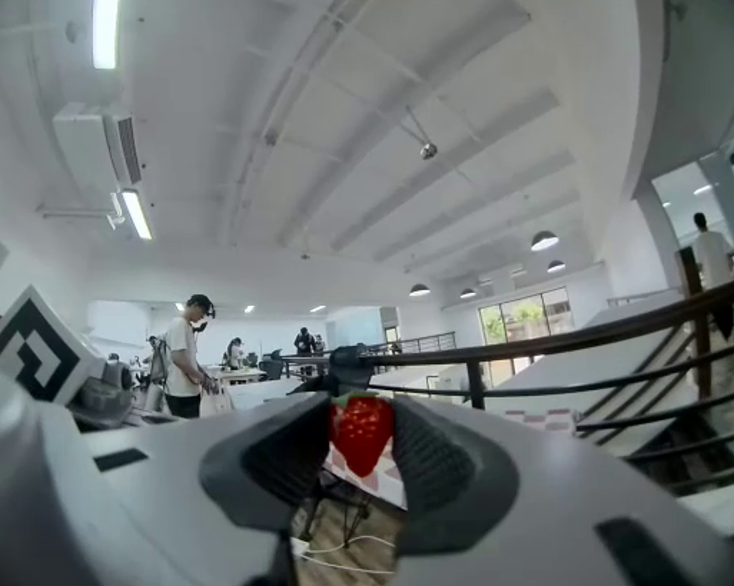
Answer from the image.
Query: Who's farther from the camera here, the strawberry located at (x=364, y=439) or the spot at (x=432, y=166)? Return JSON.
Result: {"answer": "spot at (x=432, y=166)"}
